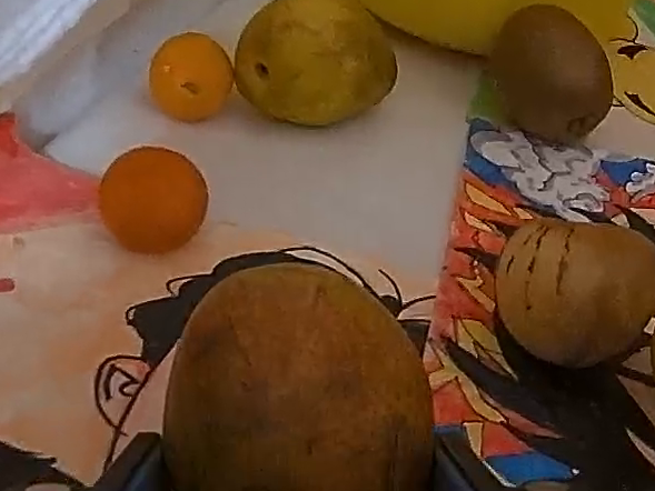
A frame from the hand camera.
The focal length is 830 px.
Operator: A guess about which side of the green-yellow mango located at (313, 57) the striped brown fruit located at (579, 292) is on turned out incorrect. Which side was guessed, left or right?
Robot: left
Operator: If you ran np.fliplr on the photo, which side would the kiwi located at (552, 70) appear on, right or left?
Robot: left
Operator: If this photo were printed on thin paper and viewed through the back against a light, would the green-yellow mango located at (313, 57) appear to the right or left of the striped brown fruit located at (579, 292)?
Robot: right
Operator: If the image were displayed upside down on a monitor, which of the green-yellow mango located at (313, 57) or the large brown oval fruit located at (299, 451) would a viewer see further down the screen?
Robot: the green-yellow mango
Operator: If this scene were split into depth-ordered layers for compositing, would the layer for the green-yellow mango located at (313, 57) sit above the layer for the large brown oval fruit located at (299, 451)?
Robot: no
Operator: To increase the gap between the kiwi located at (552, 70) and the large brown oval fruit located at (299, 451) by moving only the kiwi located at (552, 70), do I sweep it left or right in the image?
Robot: right
